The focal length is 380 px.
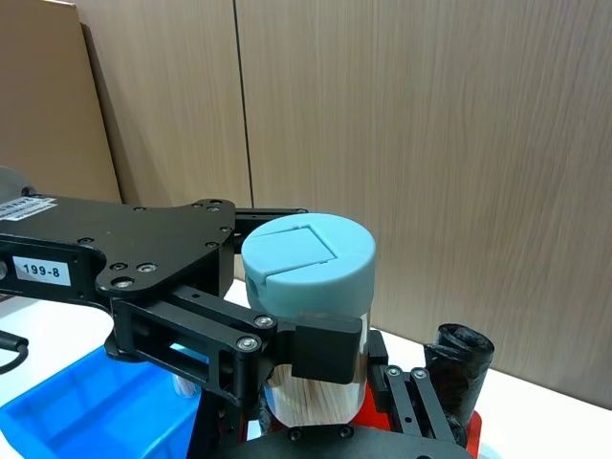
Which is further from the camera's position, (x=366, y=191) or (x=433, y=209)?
(x=366, y=191)

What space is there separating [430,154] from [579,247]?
0.191 m

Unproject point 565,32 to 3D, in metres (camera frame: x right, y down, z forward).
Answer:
(0.248, -0.188, 0.354)

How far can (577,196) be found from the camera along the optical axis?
392mm

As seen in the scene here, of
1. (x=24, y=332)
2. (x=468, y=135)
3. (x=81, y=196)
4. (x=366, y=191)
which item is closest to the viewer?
(x=468, y=135)

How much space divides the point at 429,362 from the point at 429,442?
0.770ft

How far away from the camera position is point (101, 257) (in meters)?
0.126

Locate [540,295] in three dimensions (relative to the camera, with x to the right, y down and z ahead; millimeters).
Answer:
(283, 78, 446)

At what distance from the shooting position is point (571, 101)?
1.210 feet

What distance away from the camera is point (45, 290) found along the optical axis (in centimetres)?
13.5

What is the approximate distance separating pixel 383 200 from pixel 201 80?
0.373m

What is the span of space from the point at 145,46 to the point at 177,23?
98mm

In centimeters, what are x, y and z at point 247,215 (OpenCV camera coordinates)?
(-2.7, -0.7, 18.2)

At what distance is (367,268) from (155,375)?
1.621ft

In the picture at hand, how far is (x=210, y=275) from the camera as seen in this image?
5.40 inches

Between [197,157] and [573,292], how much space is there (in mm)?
616

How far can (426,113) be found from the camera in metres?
0.450

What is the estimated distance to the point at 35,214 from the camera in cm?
14.7

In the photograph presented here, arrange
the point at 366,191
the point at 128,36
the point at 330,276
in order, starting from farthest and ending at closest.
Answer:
1. the point at 128,36
2. the point at 366,191
3. the point at 330,276

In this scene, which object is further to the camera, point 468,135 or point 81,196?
point 81,196

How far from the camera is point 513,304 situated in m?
0.468

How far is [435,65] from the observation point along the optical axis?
42.7 centimetres
